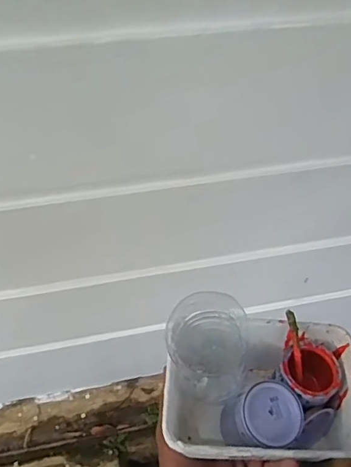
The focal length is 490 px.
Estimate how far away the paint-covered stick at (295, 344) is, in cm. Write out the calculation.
Endpoints: (289, 309), (301, 379)
Actual size ≈ 6.7 cm
Size in pixels = √((301 − 289)² + (379 − 309)²) = 71 px
Depth = focal length × actual size ÷ size in pixels = 490 × 6.7 ÷ 71 = 46.2 cm
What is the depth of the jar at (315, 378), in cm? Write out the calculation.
Endpoints: (289, 348), (329, 399)
Actual size ≈ 6.3 cm
Size in pixels = √((329 − 289)² + (399 − 348)²) = 65 px
Depth = focal length × actual size ÷ size in pixels = 490 × 6.3 ÷ 65 = 47.5 cm
